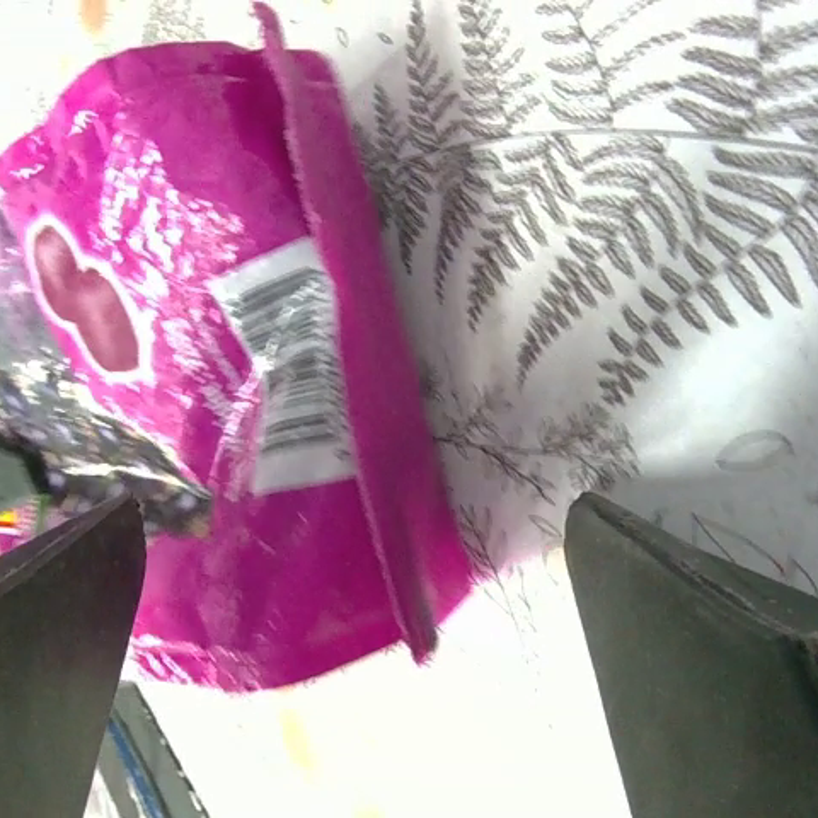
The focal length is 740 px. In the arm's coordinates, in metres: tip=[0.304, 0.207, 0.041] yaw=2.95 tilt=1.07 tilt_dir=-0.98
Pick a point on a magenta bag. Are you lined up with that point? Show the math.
Magenta bag: at (152, 311)
Going straight down, the gripper lands at: (354, 508)
Gap right in the image ≈ -0.031 m
Gap up in the image ≈ 0.039 m
Image right, in the arm's axes = (cos(yaw), sin(yaw)) = (cos(2.95), sin(2.95)) = (-0.982, 0.190)
Image up, in the arm's axes = (-sin(yaw), cos(yaw)) = (-0.190, -0.982)
Move = gap right * image right + gap up * image up = -0.031 * (-0.982, 0.190) + 0.039 * (-0.190, -0.982) = (0.023, -0.044) m
New position = tip + move = (0.304, 0.207) + (0.023, -0.044) = (0.327, 0.163) m
Length of the move = sqrt(0.023^2 + (-0.044)^2) = 0.050 m
Lined up (within 0.02 m)? 0.050 >= 0.02, so no
